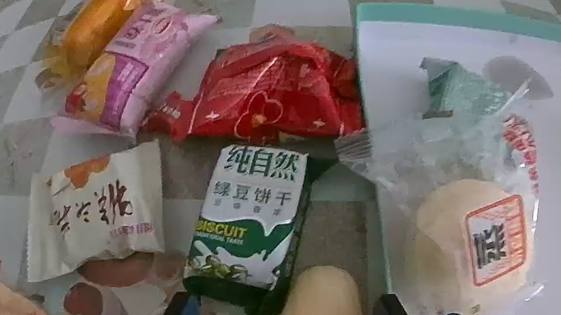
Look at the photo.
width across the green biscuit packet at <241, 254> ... 4.3 centimeters
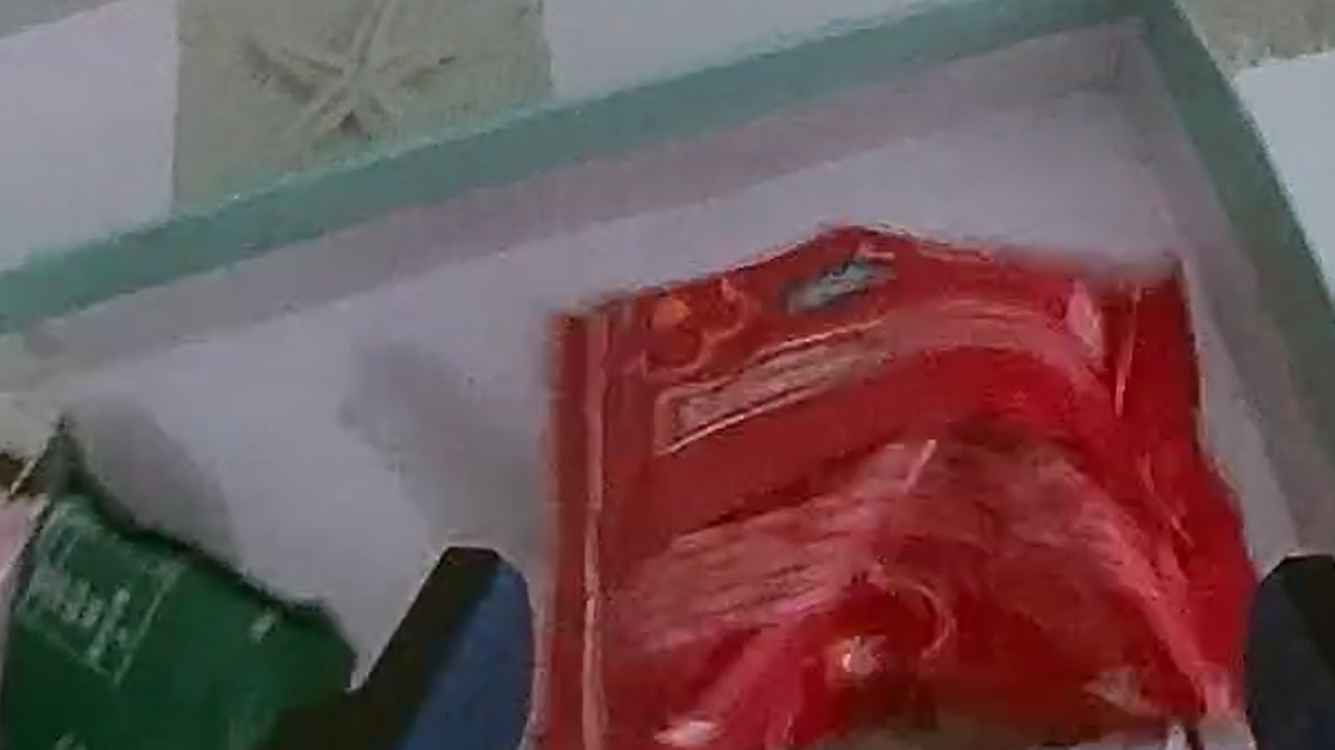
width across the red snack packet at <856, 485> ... 7.9 centimeters
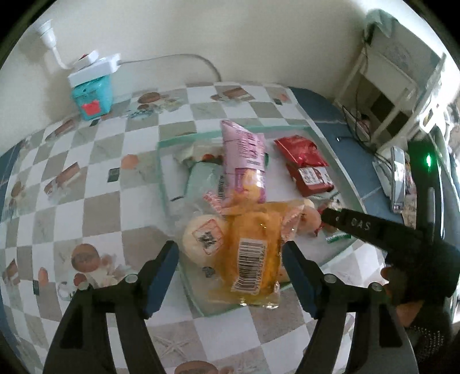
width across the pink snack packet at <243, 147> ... 4.6 centimeters
